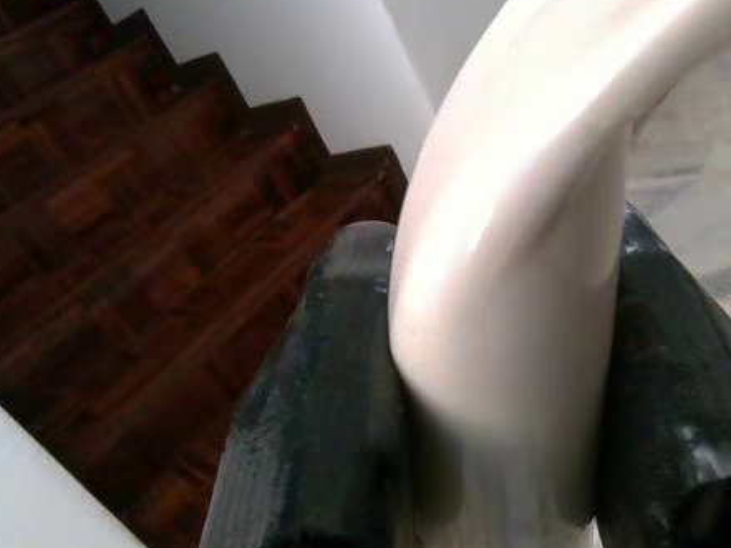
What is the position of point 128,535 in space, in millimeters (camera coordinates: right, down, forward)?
(-315, 350, 927)

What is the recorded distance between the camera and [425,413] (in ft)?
0.208

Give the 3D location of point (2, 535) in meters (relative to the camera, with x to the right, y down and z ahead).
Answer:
(-0.439, 0.318, 0.854)

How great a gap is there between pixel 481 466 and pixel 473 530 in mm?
10

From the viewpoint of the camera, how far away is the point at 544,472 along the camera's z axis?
64 mm

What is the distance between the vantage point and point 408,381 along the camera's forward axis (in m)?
0.063

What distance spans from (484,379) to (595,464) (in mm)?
18

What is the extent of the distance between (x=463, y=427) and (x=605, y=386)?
14mm

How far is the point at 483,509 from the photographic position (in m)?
0.068

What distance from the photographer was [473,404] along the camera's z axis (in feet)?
0.197

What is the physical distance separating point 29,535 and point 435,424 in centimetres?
95.8

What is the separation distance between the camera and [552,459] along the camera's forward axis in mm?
63

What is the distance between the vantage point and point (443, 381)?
60 millimetres

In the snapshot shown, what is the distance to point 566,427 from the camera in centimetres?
6.2

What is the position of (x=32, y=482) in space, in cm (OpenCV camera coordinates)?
(-41.2, 25.9, 86.7)

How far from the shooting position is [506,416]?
60 mm
